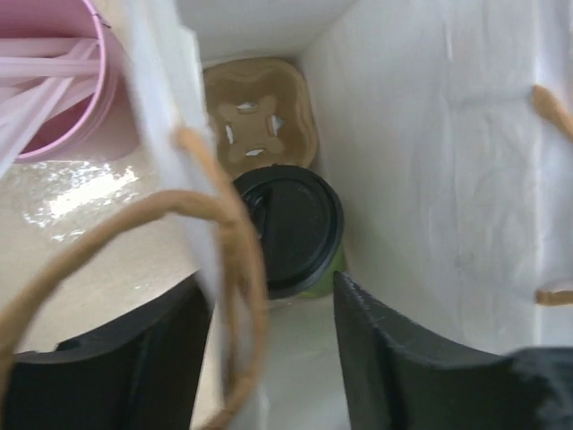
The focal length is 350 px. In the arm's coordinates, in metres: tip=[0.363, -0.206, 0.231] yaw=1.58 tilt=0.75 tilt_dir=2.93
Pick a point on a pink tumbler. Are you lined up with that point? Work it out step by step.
Pink tumbler: at (96, 130)
Spot straight below the gripper: (238, 217)
Offset right in the picture ≈ -0.089 m
Offset up in the picture ≈ 0.067 m
Picture right, in the arm's axes = (cos(yaw), sin(yaw)) = (cos(1.58), sin(1.58)) = (-0.009, 1.000)
Picture up, in the arm's axes = (-sin(yaw), cos(yaw)) = (-1.000, -0.009)
Move = offset right * picture right + offset up * picture up = -0.089 * (-0.009, 1.000) + 0.067 * (-1.000, -0.009) = (-0.066, -0.090) m
Goal = tip + move = (0.363, -0.206) + (-0.066, -0.090) = (0.297, -0.296) m
Length of the move = sqrt((-0.066)^2 + (-0.090)^2) = 0.112 m
Lined up (within 0.02 m)? 0.112 >= 0.02, so no
